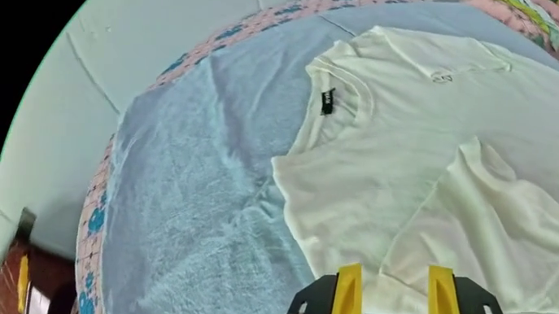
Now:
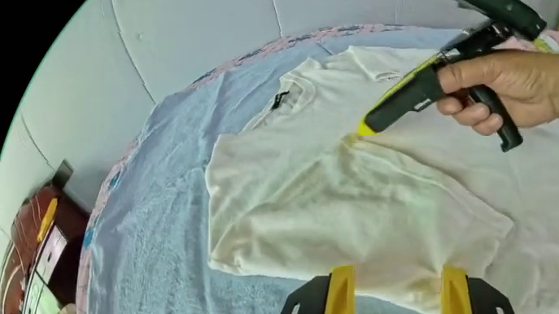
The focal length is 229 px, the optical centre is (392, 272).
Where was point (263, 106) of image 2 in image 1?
[305, 108]
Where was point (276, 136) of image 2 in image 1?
[359, 159]
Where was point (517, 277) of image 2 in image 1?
out of view
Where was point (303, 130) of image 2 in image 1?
[391, 153]
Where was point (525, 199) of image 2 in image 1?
out of view
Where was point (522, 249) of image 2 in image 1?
out of view
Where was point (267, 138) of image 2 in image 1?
[348, 164]
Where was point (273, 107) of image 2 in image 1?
[324, 112]
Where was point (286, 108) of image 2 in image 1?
[346, 115]
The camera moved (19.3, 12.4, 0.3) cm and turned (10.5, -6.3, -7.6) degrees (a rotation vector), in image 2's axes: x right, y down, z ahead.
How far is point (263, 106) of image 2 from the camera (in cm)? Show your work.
Match in image 1: (305, 108)
Lens distortion: too large to triangulate
Estimated depth ≈ 35.9 cm
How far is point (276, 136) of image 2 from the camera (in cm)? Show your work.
Match in image 1: (359, 159)
Lens distortion: too large to triangulate
Estimated depth ≈ 30.5 cm
